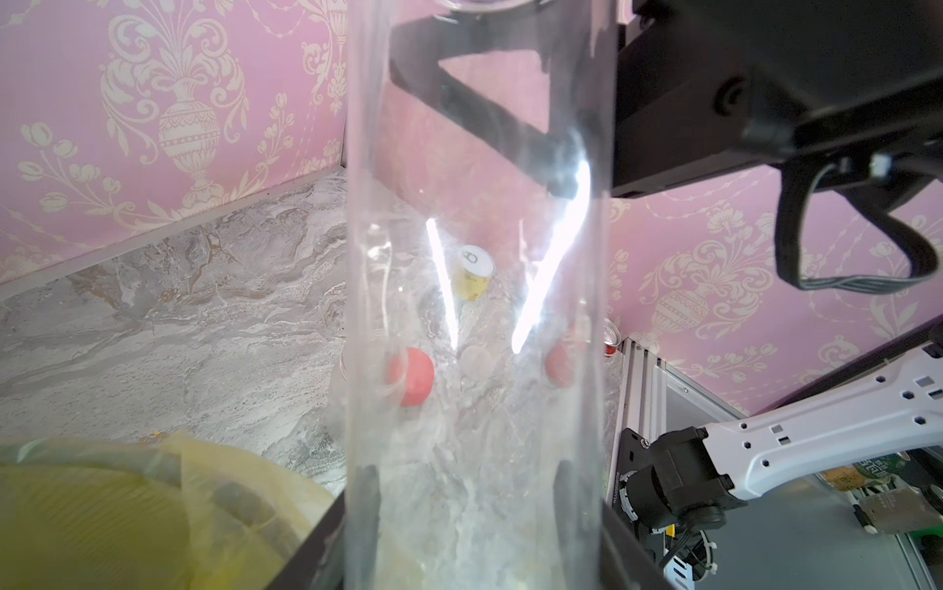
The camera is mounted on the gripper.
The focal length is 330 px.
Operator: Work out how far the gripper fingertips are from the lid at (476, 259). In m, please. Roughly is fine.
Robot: ~0.06 m
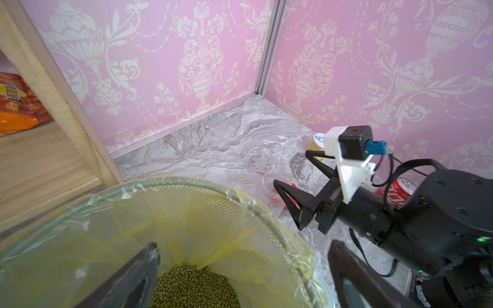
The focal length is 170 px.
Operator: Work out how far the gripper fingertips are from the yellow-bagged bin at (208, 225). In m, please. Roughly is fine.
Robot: ~0.12 m
